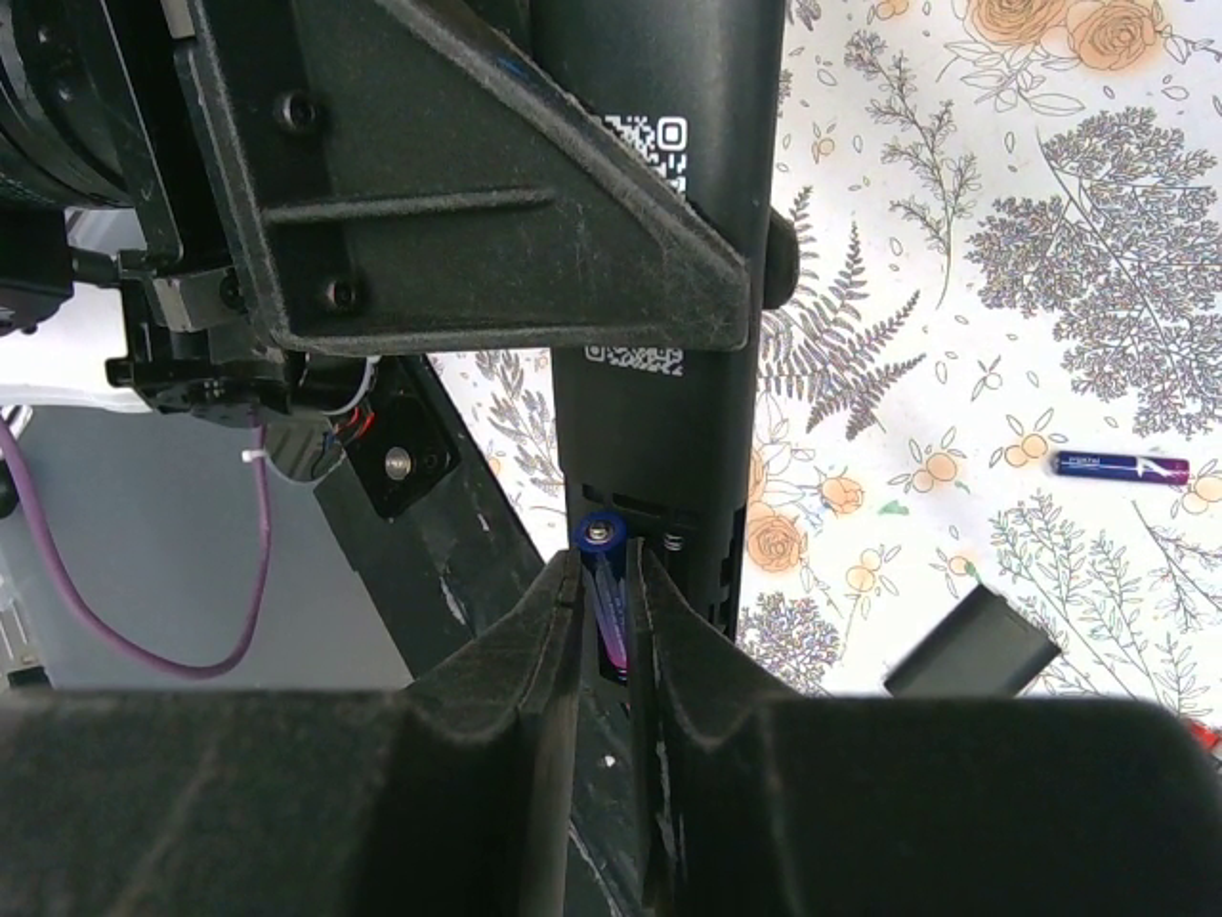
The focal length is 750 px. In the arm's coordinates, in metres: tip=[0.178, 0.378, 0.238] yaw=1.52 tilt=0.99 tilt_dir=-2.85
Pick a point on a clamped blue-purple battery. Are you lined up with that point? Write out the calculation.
Clamped blue-purple battery: pixel (600, 535)
Where the gripper would land if it went straight down: (604, 563)
Offset right in the picture ≈ 0.001 m
Offset up in the picture ≈ 0.005 m
Picture right, in the arm's axes = (cos(yaw), sin(yaw)) = (cos(1.52), sin(1.52)) = (0.051, 0.999)
Picture up, in the arm's axes = (-sin(yaw), cos(yaw)) = (-0.999, 0.051)
Move = offset right × picture right + offset up × picture up = 0.001 × (0.051, 0.999) + 0.005 × (-0.999, 0.051) = (-0.005, 0.001) m
Goal = tip + move = (0.178, 0.378) + (-0.005, 0.001) = (0.173, 0.379) m
Distance to move = √((-0.005)² + 0.001²) = 0.005 m
Lined up (within 0.02 m)? 0.005 < 0.02, so yes
